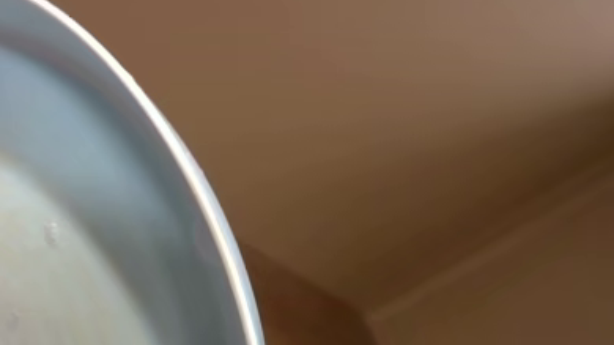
The distance between the lens and pixel (142, 341) is 4.5 inches.
The camera sees pixel (55, 233) at a depth of 4.8 inches.
Pixel (109, 267) has a depth from the camera of 4.6 inches.
The straight-line distance between pixel (446, 118) and pixel (518, 118) is 4.5 inches.
With pixel (463, 54) set to zero depth, pixel (518, 118) sits at 4.1 inches.
Of pixel (446, 118) and pixel (613, 229), the one sitting further away is pixel (613, 229).
The Euclidean distance from pixel (55, 233) to pixel (109, 267) measures 0.7 inches.
